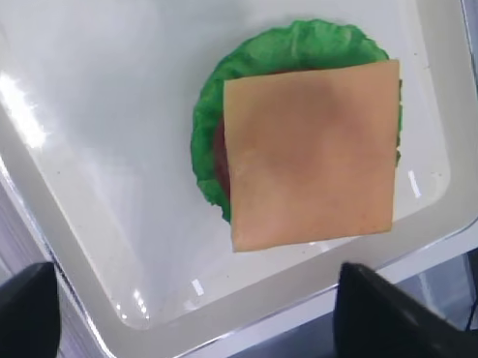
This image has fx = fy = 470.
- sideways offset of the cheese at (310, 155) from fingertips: 0.057 meters right
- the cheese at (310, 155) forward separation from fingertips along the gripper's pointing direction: 0.118 meters
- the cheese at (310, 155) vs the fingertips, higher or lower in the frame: higher
